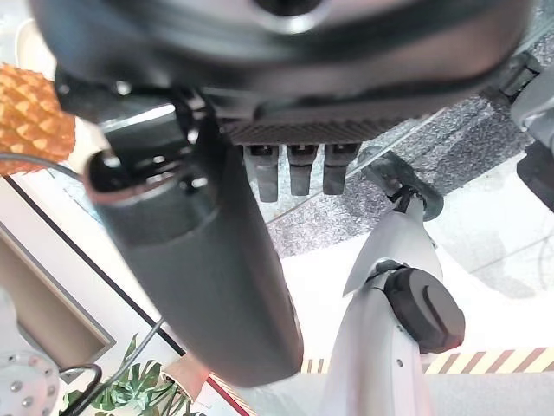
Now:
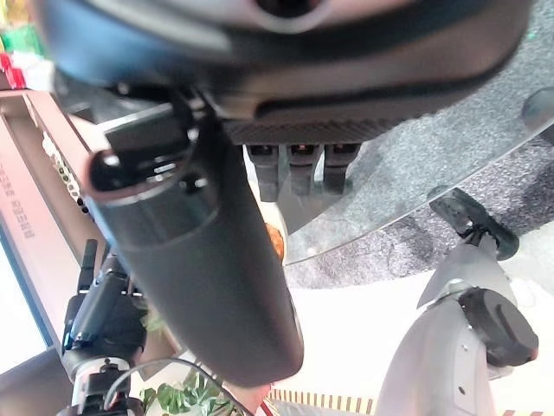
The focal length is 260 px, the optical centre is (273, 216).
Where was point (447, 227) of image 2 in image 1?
[378, 190]
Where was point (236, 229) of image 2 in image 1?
on the gripper
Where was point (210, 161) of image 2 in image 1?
on the gripper
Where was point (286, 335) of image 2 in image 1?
on the gripper
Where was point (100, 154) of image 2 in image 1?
on the gripper
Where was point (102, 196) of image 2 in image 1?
on the gripper
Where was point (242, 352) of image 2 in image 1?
on the gripper
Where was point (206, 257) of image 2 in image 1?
on the gripper
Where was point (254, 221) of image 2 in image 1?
on the gripper
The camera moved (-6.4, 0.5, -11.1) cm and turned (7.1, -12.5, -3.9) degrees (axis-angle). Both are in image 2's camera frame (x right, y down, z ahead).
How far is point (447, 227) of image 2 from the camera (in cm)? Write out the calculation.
In image 1: (378, 190)
Lens distortion: small
With the camera's turn undone = (378, 190) rotated by (-7.1, 12.5, 3.9) degrees = (452, 231)
Parallax in x = 452 - 447 = 5 px, too small to triangulate
Estimated depth ≈ 78.6 cm
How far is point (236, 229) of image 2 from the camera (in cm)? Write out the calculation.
In image 1: it moves with the camera, so can't triangulate
Estimated depth ≈ 7.5 cm
